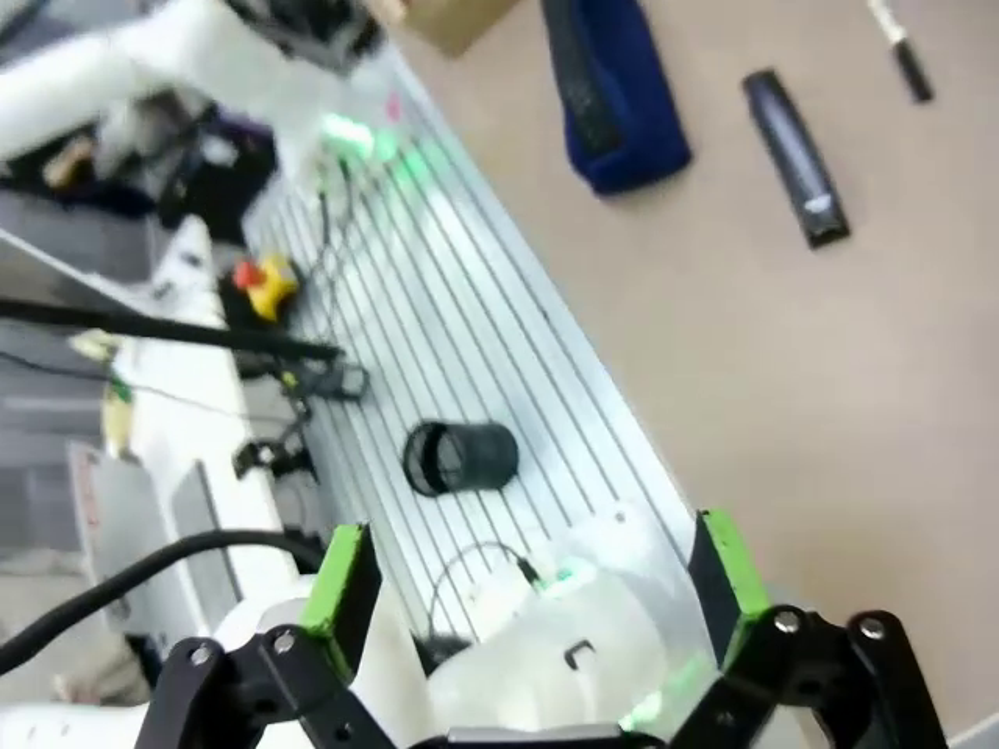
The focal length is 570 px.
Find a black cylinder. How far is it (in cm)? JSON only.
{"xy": [458, 454], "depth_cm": 56.6}
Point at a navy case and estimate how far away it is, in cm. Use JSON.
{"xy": [615, 86], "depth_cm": 33.7}
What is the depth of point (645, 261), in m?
0.40
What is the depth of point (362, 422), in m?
0.77
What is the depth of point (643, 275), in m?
0.40
